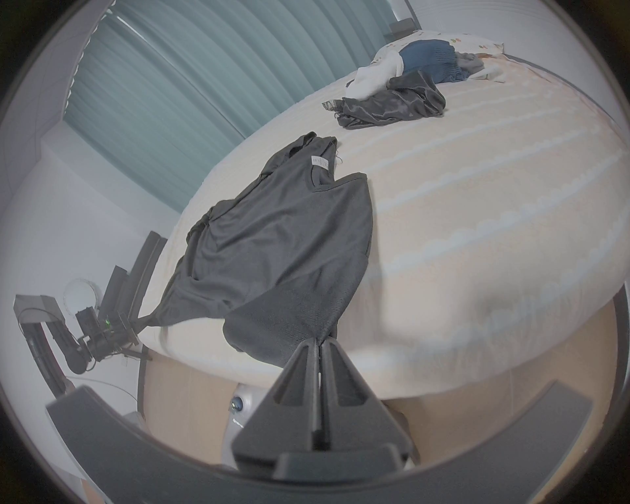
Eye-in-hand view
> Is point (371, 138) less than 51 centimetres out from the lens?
yep
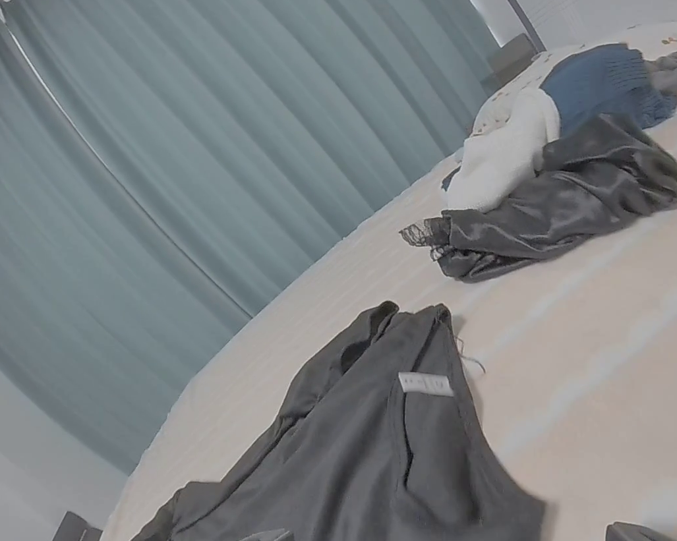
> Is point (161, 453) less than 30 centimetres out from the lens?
nope
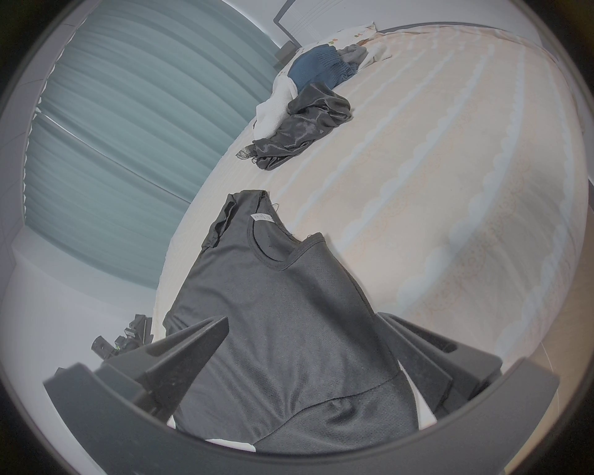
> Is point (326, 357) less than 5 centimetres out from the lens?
nope
